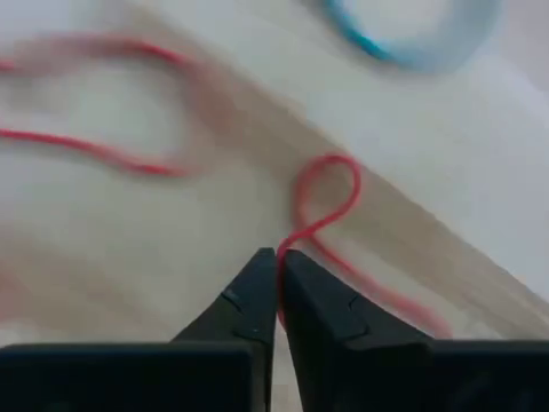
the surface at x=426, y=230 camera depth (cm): 12
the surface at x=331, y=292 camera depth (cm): 8
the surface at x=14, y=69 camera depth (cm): 11
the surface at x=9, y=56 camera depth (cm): 10
